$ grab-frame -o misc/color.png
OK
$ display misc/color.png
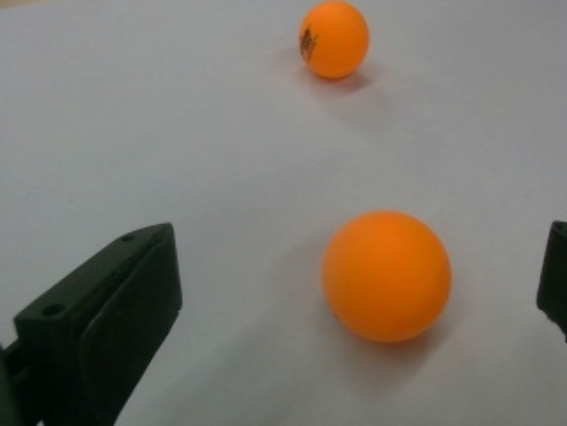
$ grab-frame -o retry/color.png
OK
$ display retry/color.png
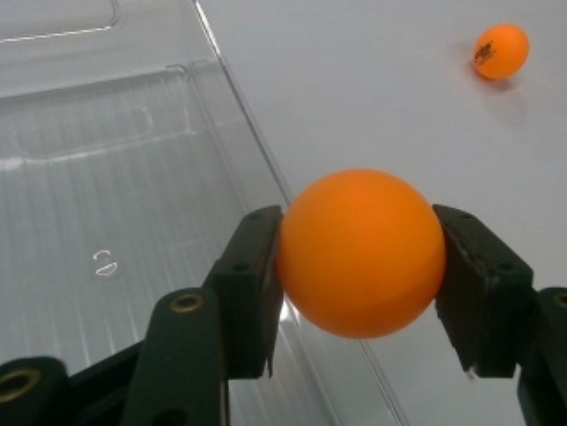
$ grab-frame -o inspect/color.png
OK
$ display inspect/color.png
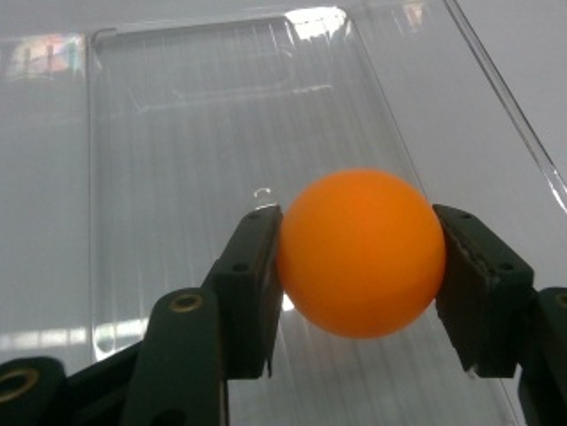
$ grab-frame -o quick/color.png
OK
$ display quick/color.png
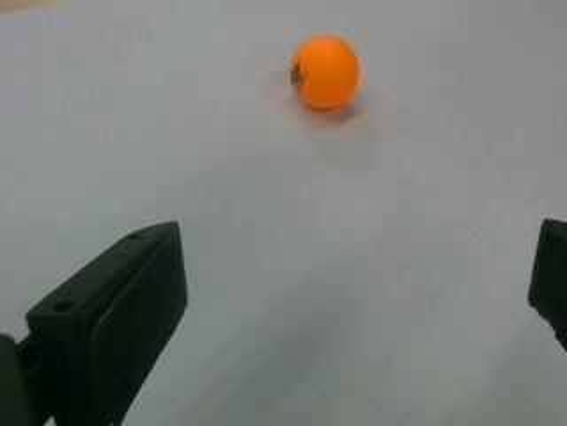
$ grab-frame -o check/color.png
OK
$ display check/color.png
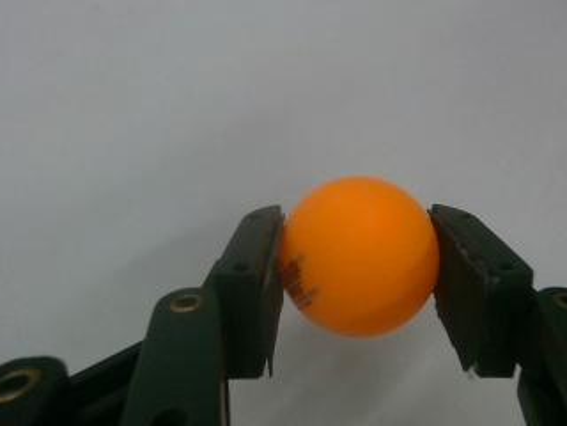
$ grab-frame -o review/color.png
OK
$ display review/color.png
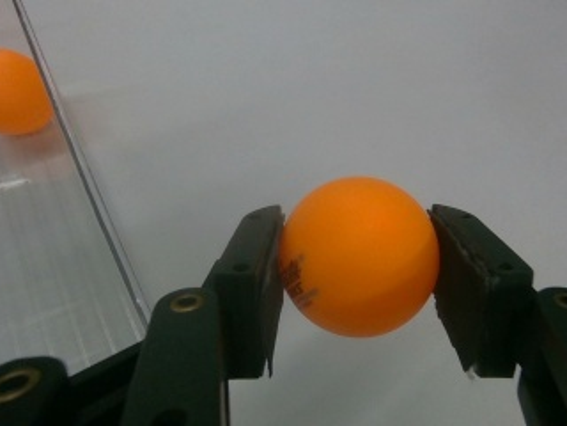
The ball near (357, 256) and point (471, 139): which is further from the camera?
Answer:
Point (471, 139) is further.
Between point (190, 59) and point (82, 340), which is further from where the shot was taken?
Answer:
point (190, 59)
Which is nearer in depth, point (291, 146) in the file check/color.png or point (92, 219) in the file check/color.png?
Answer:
Point (92, 219) in the file check/color.png is the nearer one.
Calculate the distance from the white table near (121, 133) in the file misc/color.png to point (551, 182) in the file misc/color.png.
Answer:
Around 211mm, point to point.
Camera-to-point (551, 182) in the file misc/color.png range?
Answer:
That's 174mm.
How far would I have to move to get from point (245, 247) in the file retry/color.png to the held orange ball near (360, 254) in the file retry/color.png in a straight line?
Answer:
My estimate is 26mm.
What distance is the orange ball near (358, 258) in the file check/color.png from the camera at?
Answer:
Roughly 69mm from the viewpoint.
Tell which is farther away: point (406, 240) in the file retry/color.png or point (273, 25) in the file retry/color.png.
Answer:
I think point (273, 25) in the file retry/color.png.
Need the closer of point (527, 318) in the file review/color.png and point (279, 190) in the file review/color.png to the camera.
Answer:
Point (527, 318) in the file review/color.png is the nearer one.
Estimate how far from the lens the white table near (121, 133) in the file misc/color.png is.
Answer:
It's 195mm away.
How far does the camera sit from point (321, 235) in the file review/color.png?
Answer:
I'd estimate 72mm.
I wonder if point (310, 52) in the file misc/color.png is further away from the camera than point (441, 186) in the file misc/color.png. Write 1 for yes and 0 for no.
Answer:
1
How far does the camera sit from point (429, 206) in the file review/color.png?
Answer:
Roughly 235mm from the viewpoint.
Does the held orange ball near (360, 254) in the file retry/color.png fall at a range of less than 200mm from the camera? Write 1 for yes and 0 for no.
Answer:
1
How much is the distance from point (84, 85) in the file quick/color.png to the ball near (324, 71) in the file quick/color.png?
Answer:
approx 142mm
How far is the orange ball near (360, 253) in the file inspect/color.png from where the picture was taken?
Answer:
That's 69mm.
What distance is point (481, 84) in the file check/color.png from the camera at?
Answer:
I'd estimate 224mm.
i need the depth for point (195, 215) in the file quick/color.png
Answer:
Point (195, 215) in the file quick/color.png sits about 185mm away.
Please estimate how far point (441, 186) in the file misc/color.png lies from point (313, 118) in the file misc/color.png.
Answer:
About 76mm, straight-line.
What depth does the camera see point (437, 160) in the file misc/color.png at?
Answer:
I'd estimate 184mm.
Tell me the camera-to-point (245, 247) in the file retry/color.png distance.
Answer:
83mm from the camera.
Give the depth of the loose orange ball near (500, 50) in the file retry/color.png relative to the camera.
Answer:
Around 272mm.
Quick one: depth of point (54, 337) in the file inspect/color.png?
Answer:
Close to 161mm.
